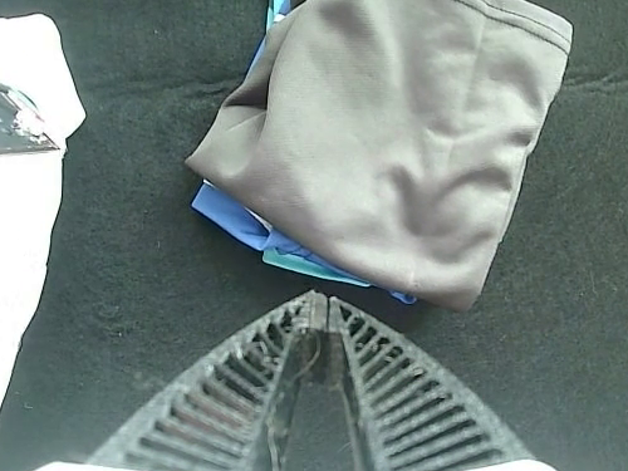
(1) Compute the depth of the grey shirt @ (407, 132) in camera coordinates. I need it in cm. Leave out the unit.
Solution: 29.7
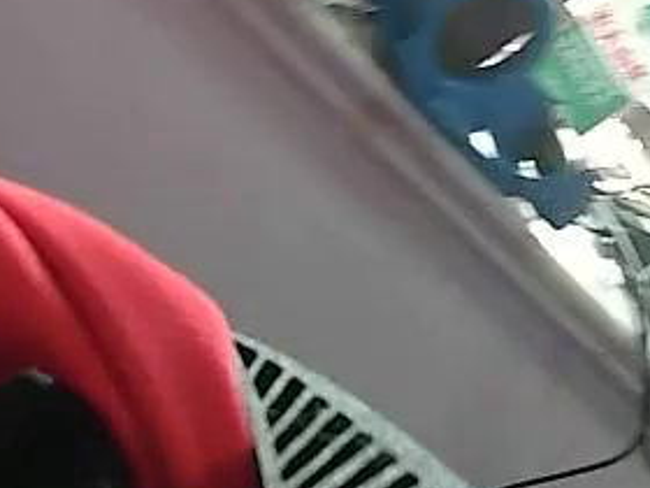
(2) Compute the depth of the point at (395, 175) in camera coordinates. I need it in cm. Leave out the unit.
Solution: 57.2
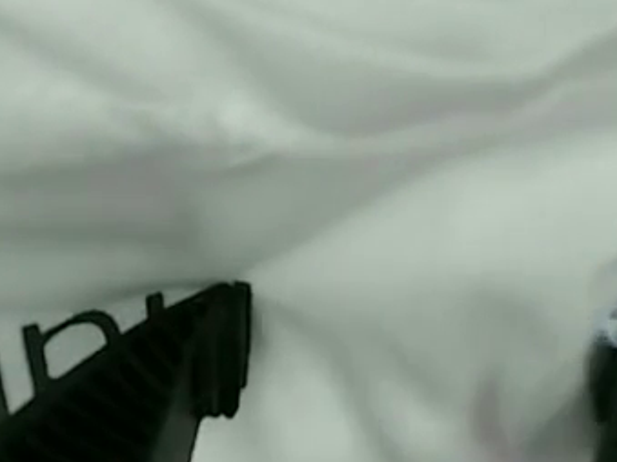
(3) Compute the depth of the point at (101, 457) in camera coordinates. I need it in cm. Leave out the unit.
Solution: 10.5
